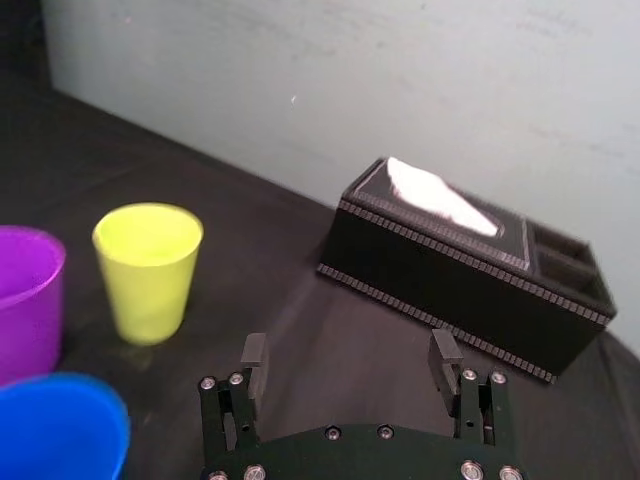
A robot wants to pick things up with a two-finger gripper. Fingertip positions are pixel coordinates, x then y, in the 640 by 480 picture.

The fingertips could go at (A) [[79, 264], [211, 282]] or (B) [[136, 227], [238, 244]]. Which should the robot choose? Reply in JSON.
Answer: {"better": "A", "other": "slips"}

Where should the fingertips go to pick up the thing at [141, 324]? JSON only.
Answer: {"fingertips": [[77, 267], [214, 267]]}

